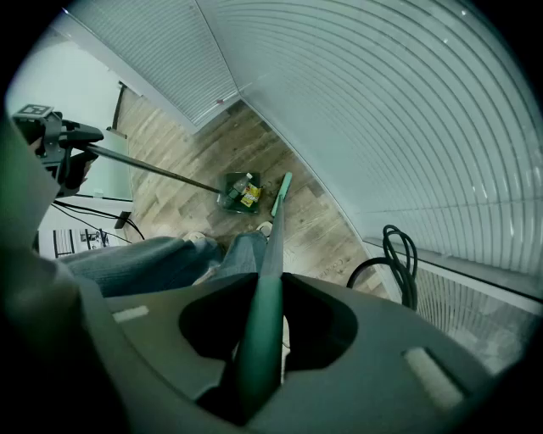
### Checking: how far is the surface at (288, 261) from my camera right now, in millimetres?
729 millimetres or so.

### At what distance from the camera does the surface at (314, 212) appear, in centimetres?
It's about 72.2 centimetres away.

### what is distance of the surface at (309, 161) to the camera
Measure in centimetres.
About 68.5 centimetres.

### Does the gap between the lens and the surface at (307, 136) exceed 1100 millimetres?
No

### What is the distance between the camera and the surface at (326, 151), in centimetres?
Roughly 49.2 centimetres.

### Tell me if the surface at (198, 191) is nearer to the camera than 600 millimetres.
No

